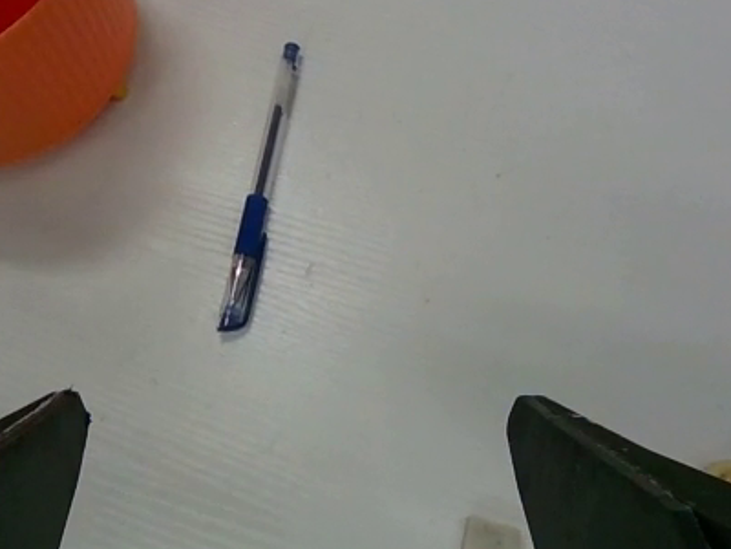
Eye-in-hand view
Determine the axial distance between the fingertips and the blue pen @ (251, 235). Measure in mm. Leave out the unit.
156
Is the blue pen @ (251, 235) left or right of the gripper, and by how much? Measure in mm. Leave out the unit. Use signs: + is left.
19
